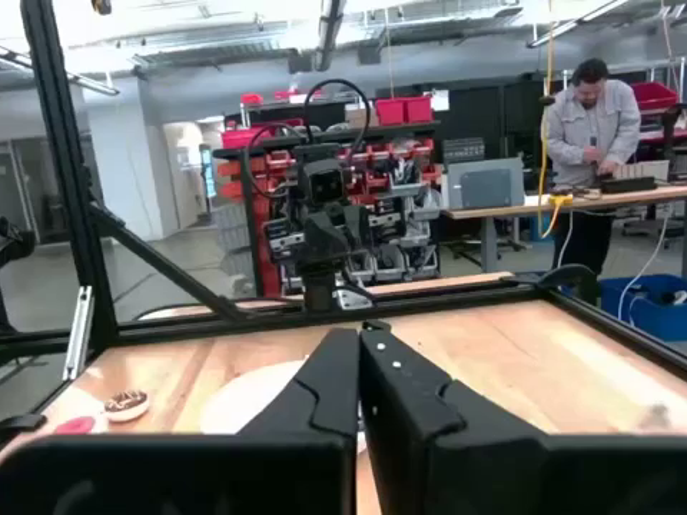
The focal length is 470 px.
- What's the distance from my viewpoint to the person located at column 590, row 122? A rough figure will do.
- ~2.4 m
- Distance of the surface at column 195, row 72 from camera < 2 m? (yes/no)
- No
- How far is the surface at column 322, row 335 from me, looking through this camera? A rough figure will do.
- ~0.7 m
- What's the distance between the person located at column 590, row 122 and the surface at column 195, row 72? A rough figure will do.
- ~3.8 m
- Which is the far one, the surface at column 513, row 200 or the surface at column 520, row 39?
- The surface at column 520, row 39
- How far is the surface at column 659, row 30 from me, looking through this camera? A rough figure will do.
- ~4.8 m
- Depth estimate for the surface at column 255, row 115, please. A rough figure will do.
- ~3.0 m
